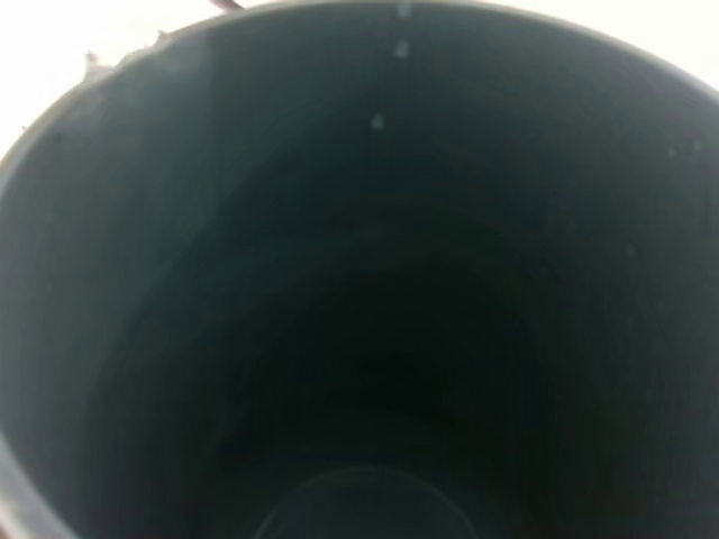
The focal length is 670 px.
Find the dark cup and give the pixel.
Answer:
[360,293]

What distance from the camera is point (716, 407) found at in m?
0.098
